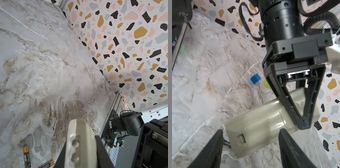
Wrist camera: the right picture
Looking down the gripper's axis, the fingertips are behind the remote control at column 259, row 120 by 35 mm.
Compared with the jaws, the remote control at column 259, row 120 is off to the right.
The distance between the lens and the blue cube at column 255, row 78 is 447 mm.
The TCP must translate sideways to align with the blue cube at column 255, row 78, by 22 mm right.
